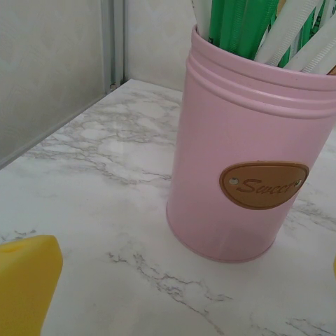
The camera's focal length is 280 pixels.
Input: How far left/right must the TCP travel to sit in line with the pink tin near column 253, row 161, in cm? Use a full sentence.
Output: To line the gripper up with the pink tin near column 253, row 161, it needs to move 3.1 cm right.
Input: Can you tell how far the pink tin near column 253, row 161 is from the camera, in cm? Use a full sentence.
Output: The pink tin near column 253, row 161 has a depth from the camera of 15.8 cm.
